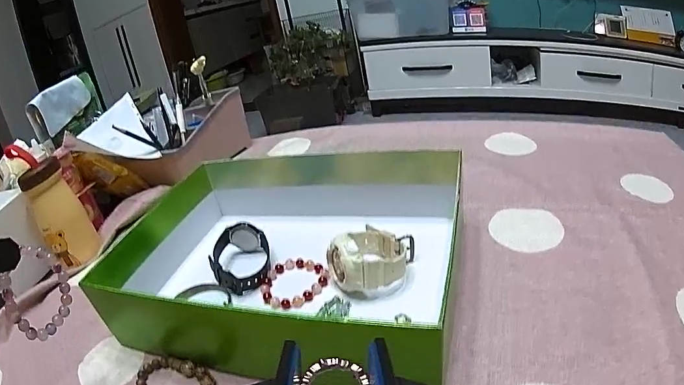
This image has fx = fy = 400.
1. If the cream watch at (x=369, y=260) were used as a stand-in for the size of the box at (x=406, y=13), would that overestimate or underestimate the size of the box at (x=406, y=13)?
underestimate
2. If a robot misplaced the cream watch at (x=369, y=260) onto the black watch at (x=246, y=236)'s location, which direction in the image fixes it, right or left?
right
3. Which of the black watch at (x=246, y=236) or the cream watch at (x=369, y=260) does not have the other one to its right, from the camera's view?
the cream watch
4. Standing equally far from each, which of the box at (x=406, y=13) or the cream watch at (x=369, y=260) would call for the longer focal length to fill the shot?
the cream watch
